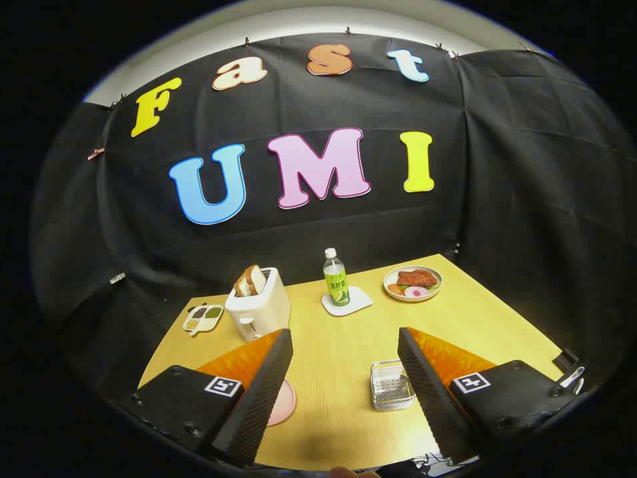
Please determine how far apart point x=259, y=261 and the pink plate at x=283, y=401 are. I need it in millimeters.
Answer: 630 millimetres
Point x=447, y=119 — depth? I need it in millimeters.
Answer: 693 millimetres
Tell me the distance from the viewpoint to point x=321, y=95. I need it in millimeters.
Answer: 641 millimetres
Measure point x=321, y=95 to point x=447, y=119, straight line. I need it in millimeters.
Answer: 554 millimetres
how far point x=300, y=273 from point x=363, y=384
I need it in millimeters.
Answer: 599 millimetres
When you look at this picture and think about how far things are from the camera, which would you say is nearer, point x=259, y=261 or the pink plate at x=283, y=401?
Answer: The pink plate at x=283, y=401
